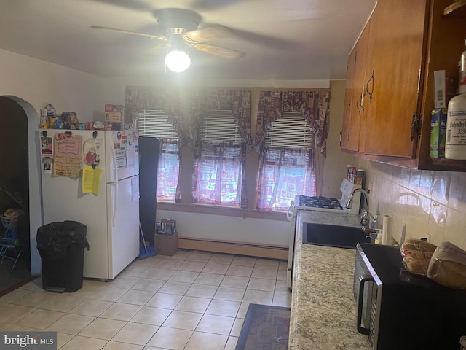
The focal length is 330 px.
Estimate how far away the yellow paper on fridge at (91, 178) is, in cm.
329.9
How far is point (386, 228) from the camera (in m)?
1.990
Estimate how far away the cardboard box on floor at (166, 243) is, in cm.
426.6
